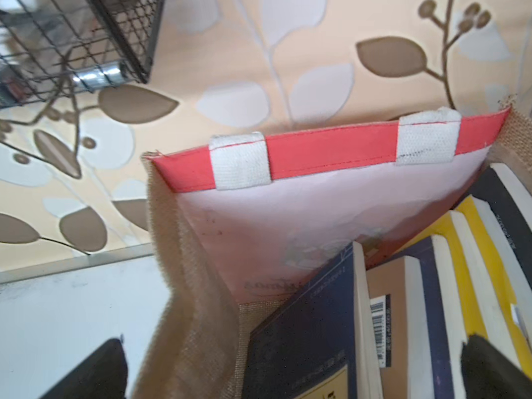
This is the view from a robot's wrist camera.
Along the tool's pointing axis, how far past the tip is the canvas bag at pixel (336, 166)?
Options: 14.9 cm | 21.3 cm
14.9 cm
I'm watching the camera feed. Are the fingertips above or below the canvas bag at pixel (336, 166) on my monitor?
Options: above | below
below
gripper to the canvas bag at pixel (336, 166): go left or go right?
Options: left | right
right
